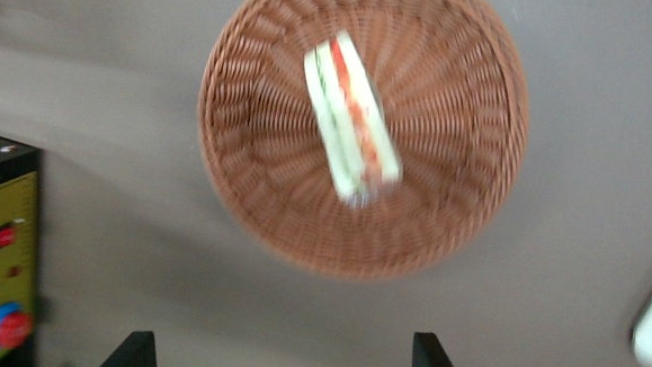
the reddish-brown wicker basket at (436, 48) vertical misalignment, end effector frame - 6 in up.
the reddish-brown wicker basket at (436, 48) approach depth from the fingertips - 10 in.
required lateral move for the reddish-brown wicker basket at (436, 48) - Right.
